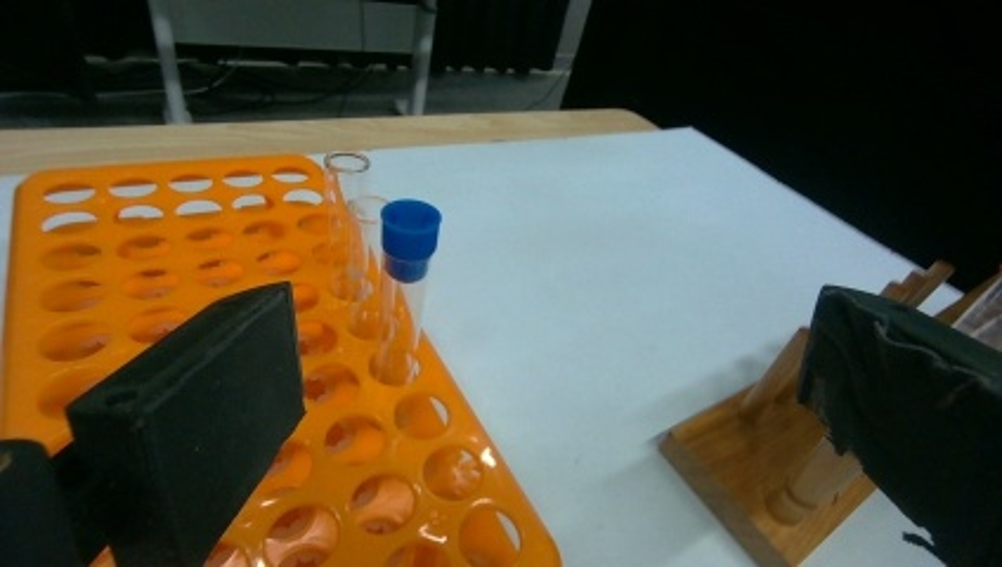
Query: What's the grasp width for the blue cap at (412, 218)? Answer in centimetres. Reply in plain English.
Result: Width-wise, the blue cap at (412, 218) comes in at 1.4 centimetres.
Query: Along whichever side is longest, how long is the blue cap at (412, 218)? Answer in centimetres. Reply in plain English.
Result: From one end to the other, the blue cap at (412, 218) is roughly 2.3 centimetres.
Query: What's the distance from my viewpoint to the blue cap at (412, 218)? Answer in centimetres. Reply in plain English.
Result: Looking through the camera, the blue cap at (412, 218) is about 13.9 centimetres away.
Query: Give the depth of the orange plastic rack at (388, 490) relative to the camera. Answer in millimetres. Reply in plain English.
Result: In this image, the depth of the orange plastic rack at (388, 490) is roughly 152 millimetres.
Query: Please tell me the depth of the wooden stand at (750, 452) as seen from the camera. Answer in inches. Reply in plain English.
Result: The wooden stand at (750, 452) has a depth from the camera of 9.1 inches.
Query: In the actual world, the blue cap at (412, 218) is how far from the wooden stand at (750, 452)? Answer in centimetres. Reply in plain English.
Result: The estimated distance from the wooden stand at (750, 452) to the blue cap at (412, 218) is 19.1 centimetres.
